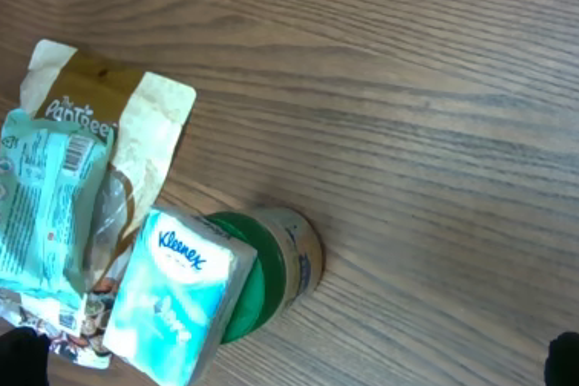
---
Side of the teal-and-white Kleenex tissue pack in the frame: left.
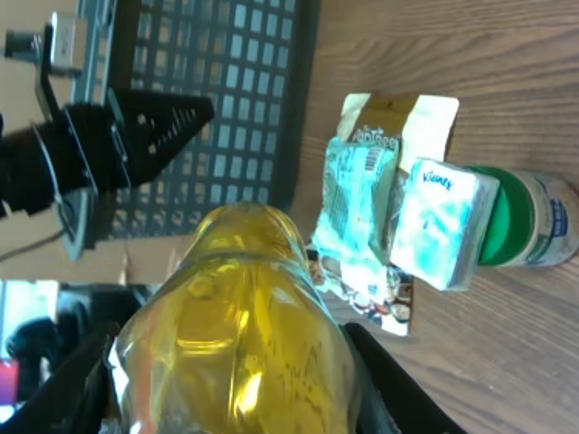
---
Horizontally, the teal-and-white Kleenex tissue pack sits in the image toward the right.
